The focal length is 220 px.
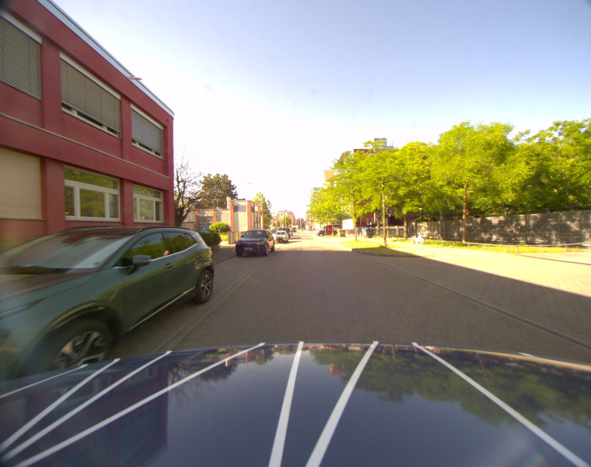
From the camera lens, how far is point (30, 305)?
2.07 metres

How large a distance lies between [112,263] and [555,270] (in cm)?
1175

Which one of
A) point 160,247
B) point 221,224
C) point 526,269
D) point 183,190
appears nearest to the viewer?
point 160,247

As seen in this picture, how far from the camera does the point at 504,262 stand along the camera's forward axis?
890 centimetres

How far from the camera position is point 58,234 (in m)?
7.47

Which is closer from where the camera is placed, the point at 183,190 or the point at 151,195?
the point at 151,195

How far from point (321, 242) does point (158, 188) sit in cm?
1680

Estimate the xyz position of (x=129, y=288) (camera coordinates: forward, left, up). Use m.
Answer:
(2.83, 2.07, -0.69)

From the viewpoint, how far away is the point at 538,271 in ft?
23.4

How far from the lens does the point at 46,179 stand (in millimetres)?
7141

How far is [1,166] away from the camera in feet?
20.5

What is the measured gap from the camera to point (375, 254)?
12.5 m

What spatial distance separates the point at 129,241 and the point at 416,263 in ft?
33.2

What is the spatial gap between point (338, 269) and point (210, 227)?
3117 cm

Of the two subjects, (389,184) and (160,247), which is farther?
(389,184)

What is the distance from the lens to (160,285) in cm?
333

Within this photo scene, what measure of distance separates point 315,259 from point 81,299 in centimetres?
985

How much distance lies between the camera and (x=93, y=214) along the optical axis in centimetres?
1041

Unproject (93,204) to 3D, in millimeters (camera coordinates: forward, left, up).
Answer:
(10381, 9238, 1352)

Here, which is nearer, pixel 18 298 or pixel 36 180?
pixel 18 298

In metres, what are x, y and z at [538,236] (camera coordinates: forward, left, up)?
(14.73, -16.83, -0.19)

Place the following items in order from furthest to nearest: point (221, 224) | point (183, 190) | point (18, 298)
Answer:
point (221, 224)
point (183, 190)
point (18, 298)

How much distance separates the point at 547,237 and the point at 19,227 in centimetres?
2583
